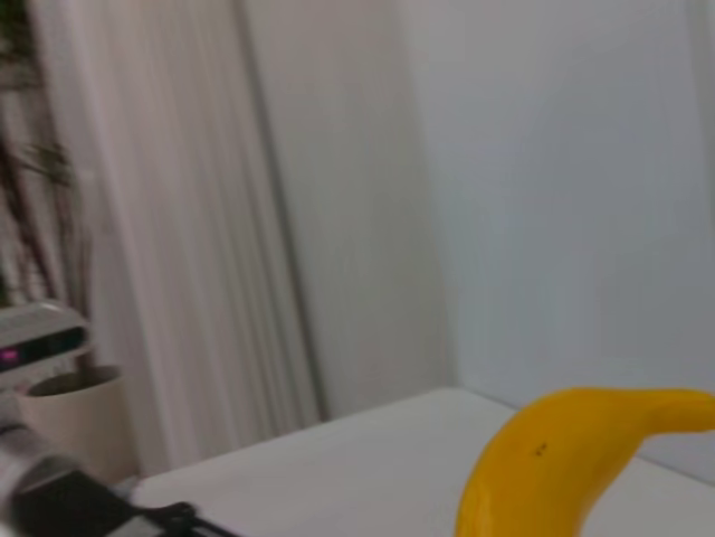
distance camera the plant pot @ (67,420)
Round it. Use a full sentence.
Along the camera's viewing axis, the plant pot @ (67,420) is 2.1m out.
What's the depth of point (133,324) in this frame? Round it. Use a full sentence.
Point (133,324) has a depth from the camera of 1.7m.
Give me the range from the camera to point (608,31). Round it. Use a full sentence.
The depth of point (608,31) is 0.6m.
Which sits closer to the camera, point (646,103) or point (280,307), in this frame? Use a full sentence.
Of point (646,103) and point (280,307), the shallower in depth is point (646,103).
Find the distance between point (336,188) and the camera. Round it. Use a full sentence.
From where the picture was taken, point (336,188) is about 1.4m away.
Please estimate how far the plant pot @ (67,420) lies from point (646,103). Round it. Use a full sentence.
The direct distance between the plant pot @ (67,420) and point (646,103) works out to 2.0m.
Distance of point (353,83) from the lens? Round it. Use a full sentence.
Looking through the camera, point (353,83) is about 1.2m away.
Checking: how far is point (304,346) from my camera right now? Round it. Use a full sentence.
Relative to the camera, point (304,346) sits at a depth of 1.8m.
